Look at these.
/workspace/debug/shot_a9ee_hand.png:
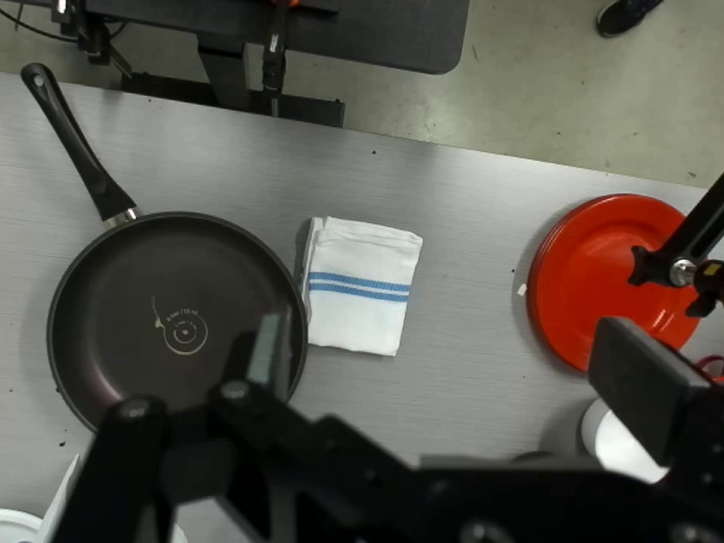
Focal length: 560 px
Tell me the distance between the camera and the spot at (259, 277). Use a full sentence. The z-distance from the camera to the spot at (259, 277) is 69.5 centimeters.
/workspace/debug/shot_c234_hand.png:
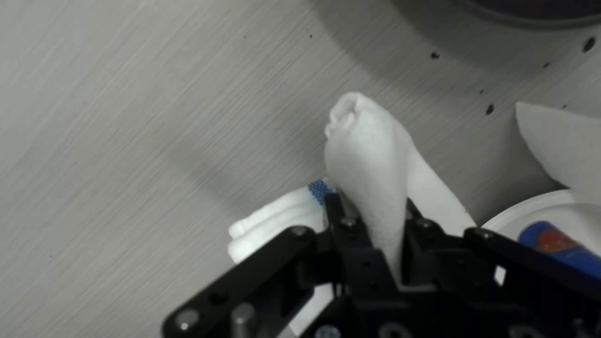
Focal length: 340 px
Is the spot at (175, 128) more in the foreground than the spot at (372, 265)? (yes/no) No
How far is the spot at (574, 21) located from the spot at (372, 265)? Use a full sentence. From the spot at (574, 21) to the spot at (372, 265) it is 21.8 centimeters.
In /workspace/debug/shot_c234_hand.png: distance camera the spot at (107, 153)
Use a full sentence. The spot at (107, 153) is at a depth of 29.0 centimeters.
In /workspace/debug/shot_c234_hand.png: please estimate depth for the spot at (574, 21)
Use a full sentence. In camera coordinates, the spot at (574, 21) has a depth of 20.9 centimeters.
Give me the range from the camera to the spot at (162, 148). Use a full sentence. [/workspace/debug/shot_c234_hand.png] Looking through the camera, the spot at (162, 148) is about 29.3 centimeters away.
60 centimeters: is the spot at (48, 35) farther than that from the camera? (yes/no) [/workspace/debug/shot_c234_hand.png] No
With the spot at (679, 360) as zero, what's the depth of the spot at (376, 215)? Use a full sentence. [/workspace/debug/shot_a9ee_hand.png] The range offset of the spot at (376, 215) beyond the spot at (679, 360) is 59.9 centimeters.
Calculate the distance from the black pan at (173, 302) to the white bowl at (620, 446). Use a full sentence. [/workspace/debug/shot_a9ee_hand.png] As the crow flies, the black pan at (173, 302) to the white bowl at (620, 446) is 59.9 centimeters.
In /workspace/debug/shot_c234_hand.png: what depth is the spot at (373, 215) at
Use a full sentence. The depth of the spot at (373, 215) is 13.9 centimeters.
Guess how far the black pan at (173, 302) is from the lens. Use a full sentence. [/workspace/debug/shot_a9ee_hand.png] From where the picture was taken, the black pan at (173, 302) is about 68.6 centimeters away.
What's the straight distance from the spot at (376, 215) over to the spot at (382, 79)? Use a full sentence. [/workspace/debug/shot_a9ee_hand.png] The 3D distance between the spot at (376, 215) and the spot at (382, 79) comes to 96.1 centimeters.
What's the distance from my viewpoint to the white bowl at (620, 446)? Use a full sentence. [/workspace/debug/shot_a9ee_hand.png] The camera depth at the white bowl at (620, 446) is 73.1 centimeters.
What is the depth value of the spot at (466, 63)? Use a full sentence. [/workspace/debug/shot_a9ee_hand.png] From where the picture was taken, the spot at (466, 63) is about 160.7 centimeters away.
